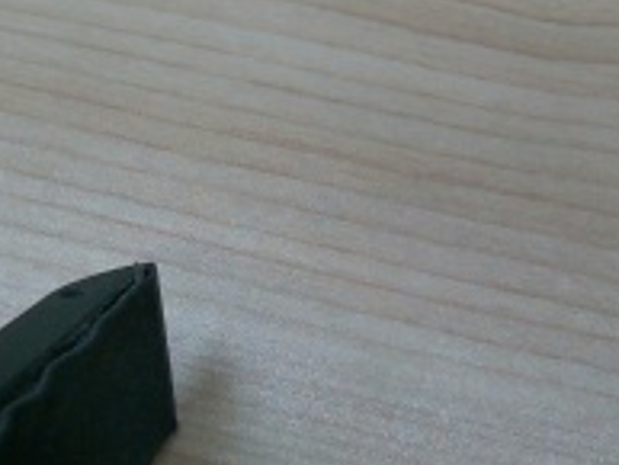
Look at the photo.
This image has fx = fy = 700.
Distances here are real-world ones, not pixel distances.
Please estimate how far the point at <588, 293> lies from the point at <168, 75>.
81 millimetres.
Kindly provide the distance between the point at <396, 113> and the point at <78, 238>.
54 millimetres.
The point at <78, 238> farther than the point at <588, 293> by?
20 millimetres.
Can you tell how far the point at <546, 415> is from the camera?
90 millimetres.
Which object, the point at <492, 399> or the point at <213, 184>, has more distance to the camera?
The point at <213, 184>.
Quick sanity check: the point at <168, 75> more than 80 millimetres out from the camera? Return a boolean.
True
I'd like to know the distance between the point at <213, 184> and the point at <546, 415>.
63 millimetres.
From the camera, how far is the point at <396, 113>?
118 millimetres.
